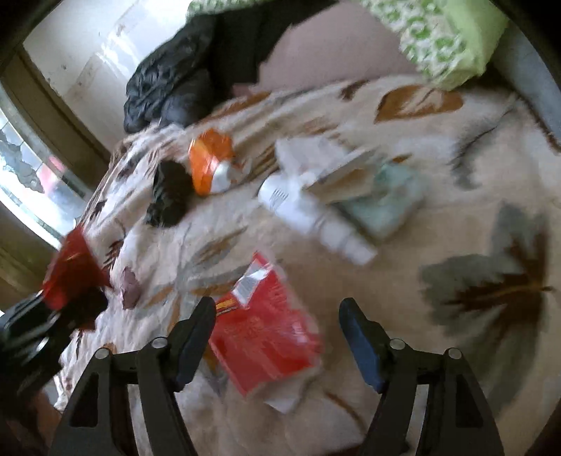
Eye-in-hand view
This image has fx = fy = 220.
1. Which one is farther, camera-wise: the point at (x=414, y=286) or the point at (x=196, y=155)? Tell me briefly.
I think the point at (x=196, y=155).
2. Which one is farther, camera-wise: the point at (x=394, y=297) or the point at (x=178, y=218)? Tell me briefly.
I think the point at (x=178, y=218).
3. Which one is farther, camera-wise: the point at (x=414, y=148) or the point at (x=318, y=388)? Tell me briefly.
I think the point at (x=414, y=148).
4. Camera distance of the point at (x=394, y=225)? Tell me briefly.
Looks like 12.3 centimeters.
